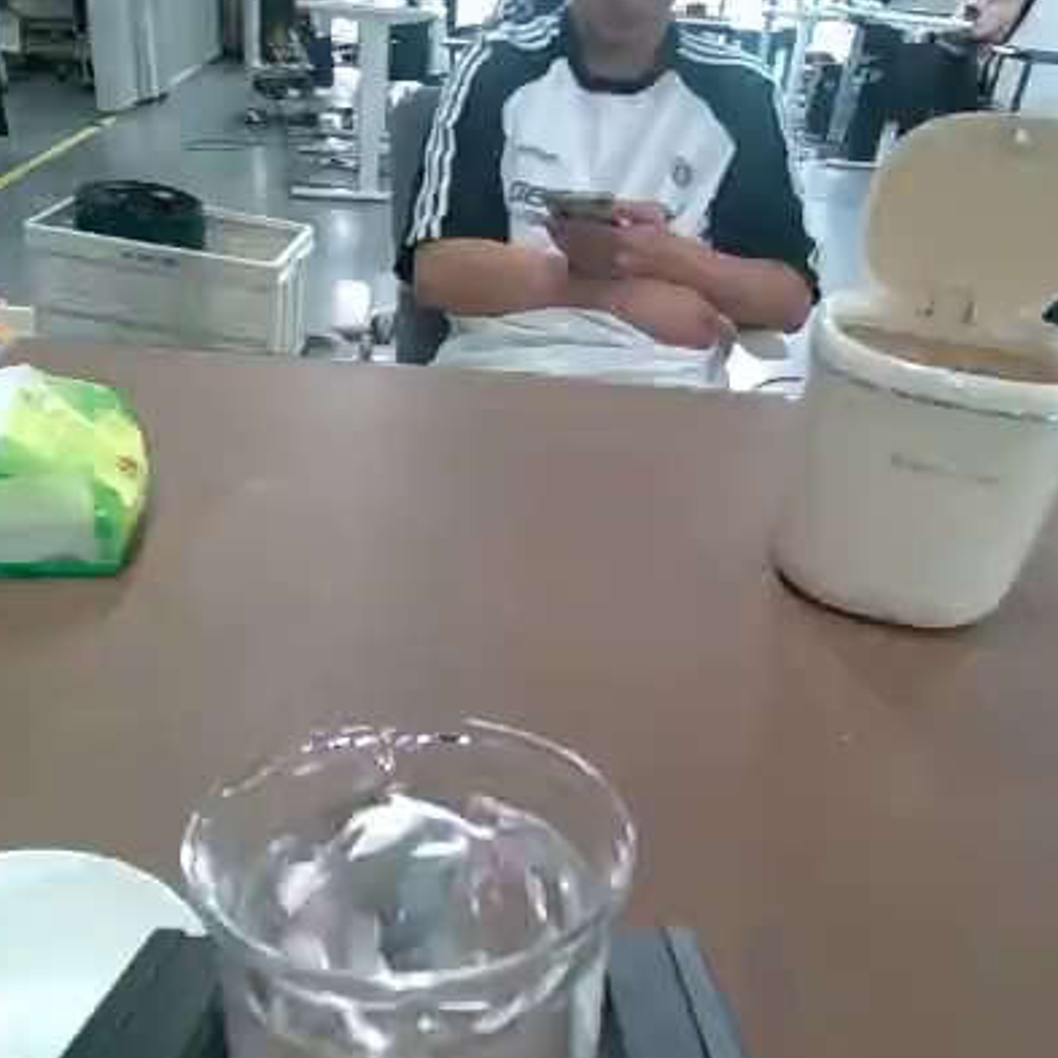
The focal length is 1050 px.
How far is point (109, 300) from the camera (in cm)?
167.9
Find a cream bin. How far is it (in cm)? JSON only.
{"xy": [946, 407], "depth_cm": 45.8}
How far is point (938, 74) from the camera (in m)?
5.13
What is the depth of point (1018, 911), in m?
0.38
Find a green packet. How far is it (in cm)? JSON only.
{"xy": [25, 469], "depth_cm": 47.8}
